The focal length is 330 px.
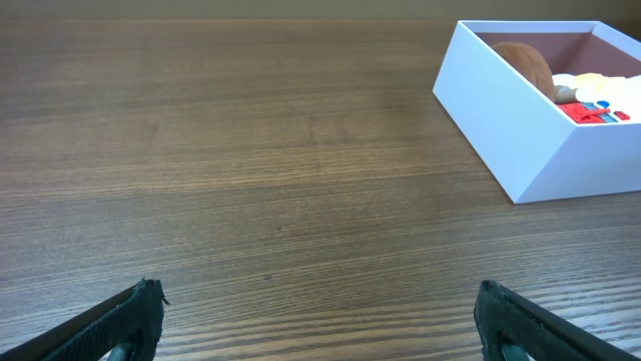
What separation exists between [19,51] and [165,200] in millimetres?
353

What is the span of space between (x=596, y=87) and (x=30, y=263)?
1.774 ft

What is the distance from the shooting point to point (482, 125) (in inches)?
13.25

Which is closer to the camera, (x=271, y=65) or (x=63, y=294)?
(x=63, y=294)

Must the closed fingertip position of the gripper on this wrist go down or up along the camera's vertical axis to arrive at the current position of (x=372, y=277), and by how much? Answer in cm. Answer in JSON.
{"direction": "down", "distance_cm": 3.8}

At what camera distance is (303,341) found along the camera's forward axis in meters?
0.211

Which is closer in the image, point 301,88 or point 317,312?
point 317,312

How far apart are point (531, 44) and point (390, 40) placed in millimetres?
204

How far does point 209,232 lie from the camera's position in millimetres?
261

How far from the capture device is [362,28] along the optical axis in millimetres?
551

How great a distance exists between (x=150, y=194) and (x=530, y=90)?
33.8 cm

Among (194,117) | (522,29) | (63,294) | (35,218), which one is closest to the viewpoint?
(63,294)

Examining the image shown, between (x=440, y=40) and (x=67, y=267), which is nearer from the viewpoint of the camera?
(x=67, y=267)

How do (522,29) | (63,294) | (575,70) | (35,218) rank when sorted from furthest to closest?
(575,70), (522,29), (35,218), (63,294)

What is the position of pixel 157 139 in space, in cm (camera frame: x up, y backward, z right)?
(4.2, -32.9, -16.6)

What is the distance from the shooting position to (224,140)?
0.335 meters

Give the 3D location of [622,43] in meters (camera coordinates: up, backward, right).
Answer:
(0.156, -0.367, 0.343)

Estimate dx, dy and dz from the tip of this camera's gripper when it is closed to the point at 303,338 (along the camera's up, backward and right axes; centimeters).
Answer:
(-6.9, -11.7, -1.0)

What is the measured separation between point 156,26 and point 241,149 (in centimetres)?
32.2

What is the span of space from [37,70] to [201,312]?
39.5 cm

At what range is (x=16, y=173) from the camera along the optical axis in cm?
28.7

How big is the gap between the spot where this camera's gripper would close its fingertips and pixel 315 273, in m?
0.153

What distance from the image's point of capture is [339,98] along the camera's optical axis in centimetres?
40.3

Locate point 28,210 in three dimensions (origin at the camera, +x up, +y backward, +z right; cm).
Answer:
(-2.3, -26.3, -23.9)

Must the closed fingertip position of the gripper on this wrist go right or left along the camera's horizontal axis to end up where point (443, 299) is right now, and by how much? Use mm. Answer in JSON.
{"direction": "right", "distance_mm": 90}

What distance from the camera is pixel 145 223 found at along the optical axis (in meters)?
0.262

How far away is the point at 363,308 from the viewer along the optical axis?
0.229 m
